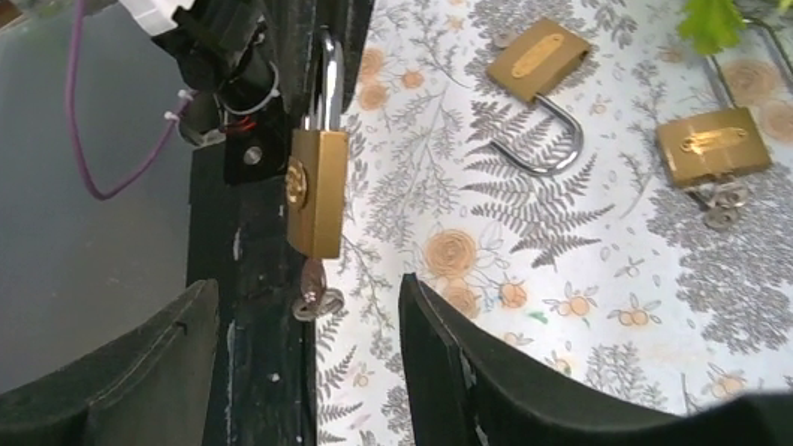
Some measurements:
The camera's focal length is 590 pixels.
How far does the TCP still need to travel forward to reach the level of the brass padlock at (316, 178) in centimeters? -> roughly 1.6 centimetres
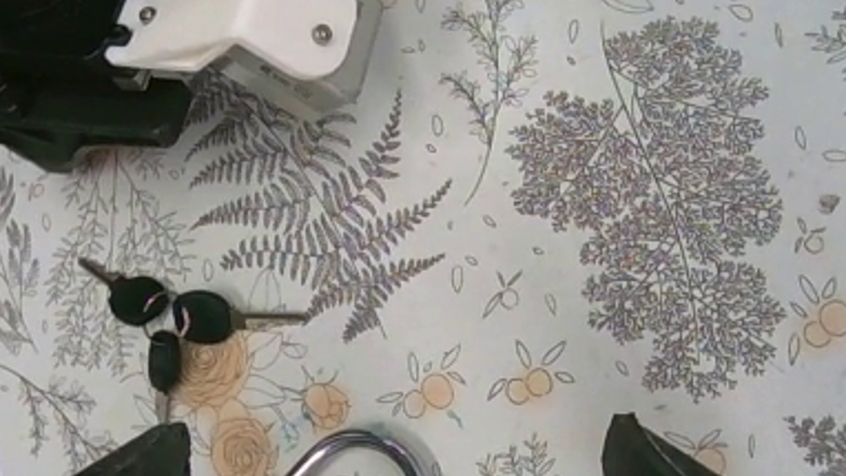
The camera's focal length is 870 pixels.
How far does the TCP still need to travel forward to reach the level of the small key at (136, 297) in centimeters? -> roughly 15.4 centimetres
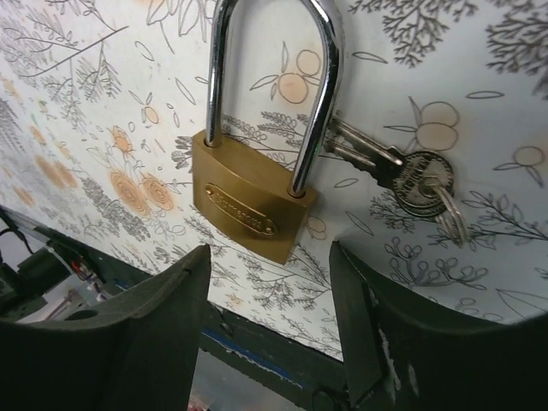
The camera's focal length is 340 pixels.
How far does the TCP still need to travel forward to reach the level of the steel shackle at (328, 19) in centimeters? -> roughly 1.1 centimetres
